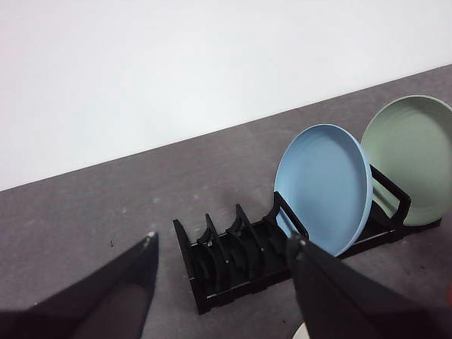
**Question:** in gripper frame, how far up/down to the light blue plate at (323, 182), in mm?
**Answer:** 128 millimetres down.

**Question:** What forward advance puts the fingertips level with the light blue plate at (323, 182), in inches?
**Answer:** 15.3 inches.

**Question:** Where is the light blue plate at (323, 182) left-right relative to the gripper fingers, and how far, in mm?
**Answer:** 153 millimetres right.

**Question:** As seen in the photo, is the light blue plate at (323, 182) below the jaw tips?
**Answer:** No.

